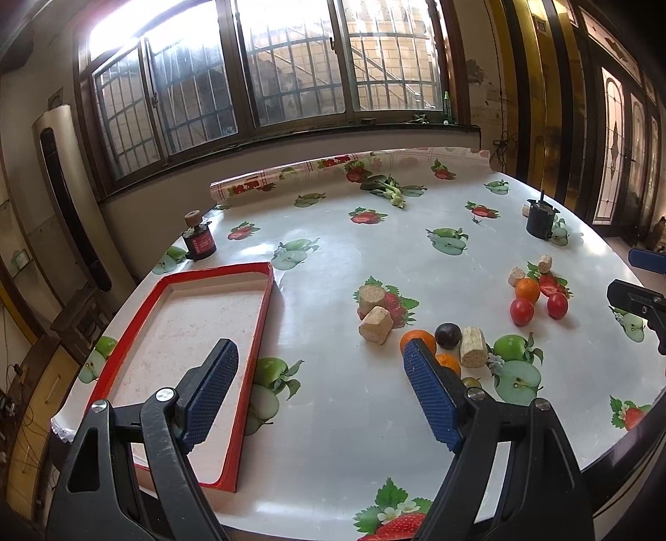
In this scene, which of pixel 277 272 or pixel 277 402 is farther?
pixel 277 272

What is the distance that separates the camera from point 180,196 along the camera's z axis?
1503 mm

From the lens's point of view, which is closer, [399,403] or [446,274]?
[399,403]

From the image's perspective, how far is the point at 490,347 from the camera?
0.22 metres

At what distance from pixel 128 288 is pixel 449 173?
2.24 meters

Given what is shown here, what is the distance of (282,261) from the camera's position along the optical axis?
422 millimetres

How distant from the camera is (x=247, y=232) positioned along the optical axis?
0.54 metres

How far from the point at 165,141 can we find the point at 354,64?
1.35 m

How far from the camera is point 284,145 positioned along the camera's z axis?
1327 mm

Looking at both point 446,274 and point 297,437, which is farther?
point 446,274

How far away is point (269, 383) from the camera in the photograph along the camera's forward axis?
23.8 centimetres

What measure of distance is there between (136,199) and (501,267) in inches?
82.24

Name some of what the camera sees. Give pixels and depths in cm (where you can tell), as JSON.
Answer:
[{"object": "red-rimmed tray", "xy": [258, 333], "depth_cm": 26.5}, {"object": "plum", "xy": [448, 335], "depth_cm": 22.7}, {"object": "orange", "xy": [420, 333]}]

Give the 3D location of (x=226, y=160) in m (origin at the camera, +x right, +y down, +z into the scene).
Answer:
(-0.566, -0.682, 1.373)

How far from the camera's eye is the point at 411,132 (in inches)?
48.44

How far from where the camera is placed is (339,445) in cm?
17.8

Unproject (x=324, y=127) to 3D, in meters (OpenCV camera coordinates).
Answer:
(0.023, -0.838, 1.304)

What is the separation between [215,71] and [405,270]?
1.75 m
